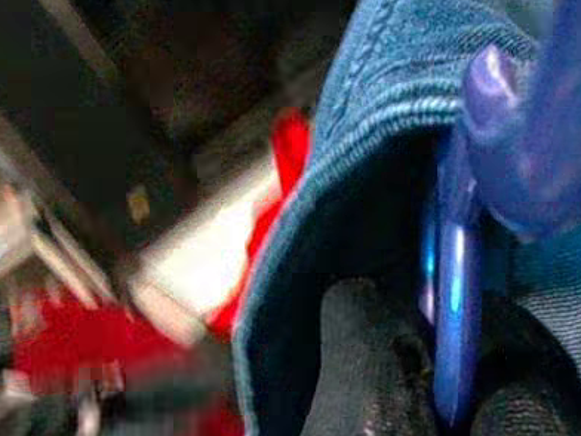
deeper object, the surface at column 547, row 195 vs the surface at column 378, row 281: surface at column 378, row 281
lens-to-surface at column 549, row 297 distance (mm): 90
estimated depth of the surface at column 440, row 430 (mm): 62
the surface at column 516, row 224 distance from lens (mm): 64
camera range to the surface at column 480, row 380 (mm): 65
